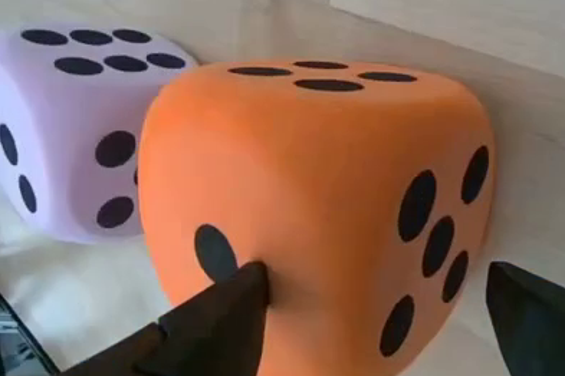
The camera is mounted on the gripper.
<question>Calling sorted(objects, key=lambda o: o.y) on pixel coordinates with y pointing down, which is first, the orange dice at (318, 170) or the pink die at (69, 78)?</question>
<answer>The pink die.</answer>
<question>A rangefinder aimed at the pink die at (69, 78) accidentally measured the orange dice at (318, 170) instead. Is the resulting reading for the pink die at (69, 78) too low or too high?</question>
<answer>Too low.</answer>
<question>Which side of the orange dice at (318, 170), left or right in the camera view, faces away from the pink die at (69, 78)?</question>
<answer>Right.</answer>
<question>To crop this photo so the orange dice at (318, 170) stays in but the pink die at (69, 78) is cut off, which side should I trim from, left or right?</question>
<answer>Left.</answer>
